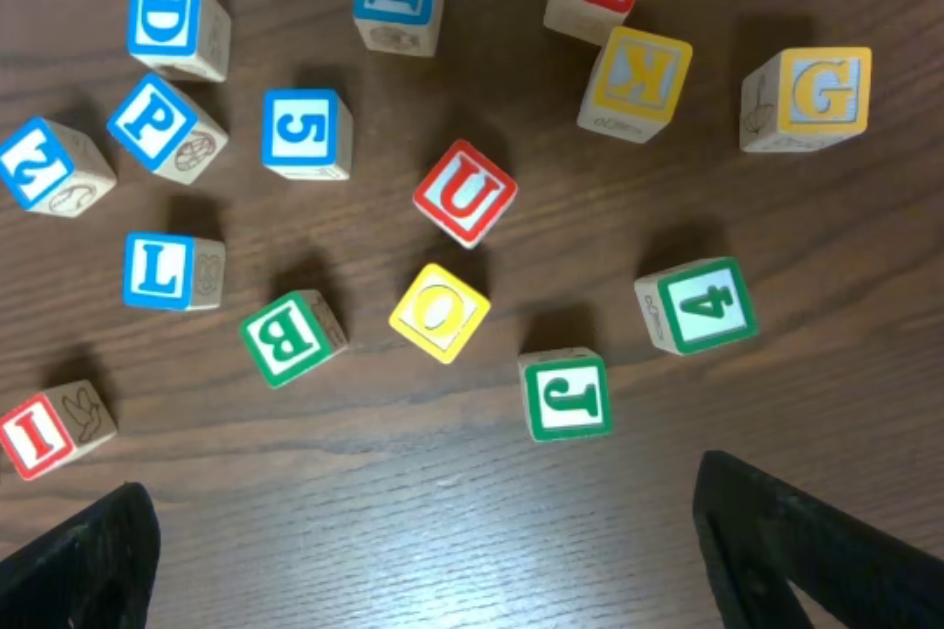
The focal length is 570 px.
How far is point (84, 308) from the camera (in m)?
0.27
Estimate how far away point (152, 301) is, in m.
0.23
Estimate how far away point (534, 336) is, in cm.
24.7
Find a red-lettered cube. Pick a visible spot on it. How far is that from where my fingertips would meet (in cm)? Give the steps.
Where the fingertips would meet: pixel (405, 519), depth ≈ 9.5 cm
Red-lettered cube: pixel (465, 194), depth ≈ 21.8 cm
Ahead = object depth - fingertip depth = 21.8 - 9.5 = 12.3 cm
Right of the fingertips ≈ 2.3 cm
Down from the fingertips ≈ -8.0 cm
Straight-line distance = √(ahead² + right² + down²) = √(12.3² + 2.3² + (-8.0)²) = 14.9 cm
